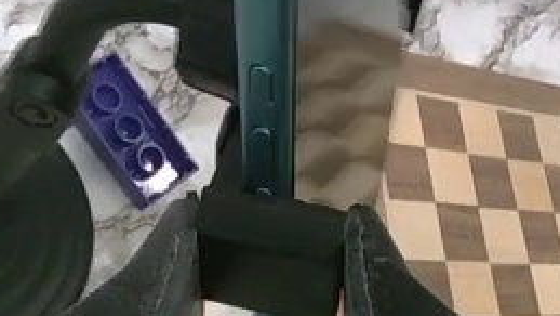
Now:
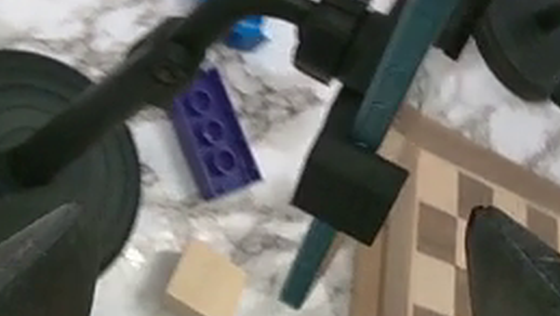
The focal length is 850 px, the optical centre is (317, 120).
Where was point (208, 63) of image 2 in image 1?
[104, 50]
